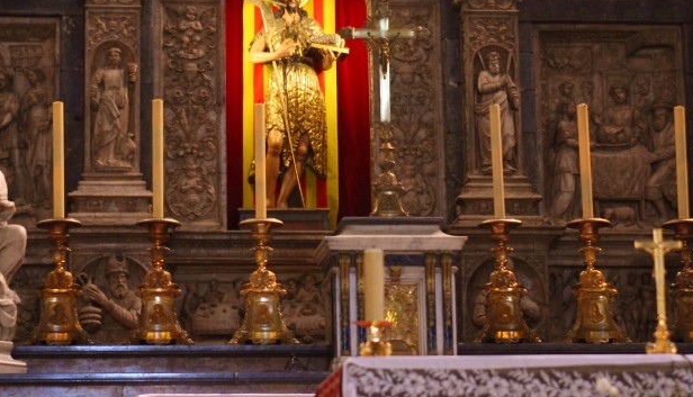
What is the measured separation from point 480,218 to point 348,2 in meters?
2.48

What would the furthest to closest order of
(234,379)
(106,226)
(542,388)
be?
(106,226), (234,379), (542,388)

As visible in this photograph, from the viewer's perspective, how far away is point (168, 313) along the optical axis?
12.1 metres

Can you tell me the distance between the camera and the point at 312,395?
1109 cm

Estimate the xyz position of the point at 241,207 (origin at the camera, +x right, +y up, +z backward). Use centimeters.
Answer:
(-90, -8, -1575)

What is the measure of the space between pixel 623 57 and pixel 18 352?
6.70 metres

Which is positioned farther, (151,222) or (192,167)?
(192,167)

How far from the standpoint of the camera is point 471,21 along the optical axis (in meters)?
15.6

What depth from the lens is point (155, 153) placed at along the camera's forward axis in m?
12.3

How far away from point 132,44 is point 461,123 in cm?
284

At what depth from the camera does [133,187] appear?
1498 cm

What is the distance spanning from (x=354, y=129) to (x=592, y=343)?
4.27 metres

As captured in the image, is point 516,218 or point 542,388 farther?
point 516,218

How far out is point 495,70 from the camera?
1546 cm

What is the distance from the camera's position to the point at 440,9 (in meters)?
15.8

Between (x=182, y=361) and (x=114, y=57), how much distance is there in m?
4.10

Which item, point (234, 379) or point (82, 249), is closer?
point (234, 379)

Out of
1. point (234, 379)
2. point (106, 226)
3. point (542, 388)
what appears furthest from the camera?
point (106, 226)

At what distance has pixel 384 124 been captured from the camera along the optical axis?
489 inches

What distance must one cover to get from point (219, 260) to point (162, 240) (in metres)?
3.03

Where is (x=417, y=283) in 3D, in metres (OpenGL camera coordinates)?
(0.44, -0.53, -11.43)

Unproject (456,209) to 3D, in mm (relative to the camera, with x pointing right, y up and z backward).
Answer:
(914, -93, -15378)

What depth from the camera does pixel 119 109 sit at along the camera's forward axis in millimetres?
15113
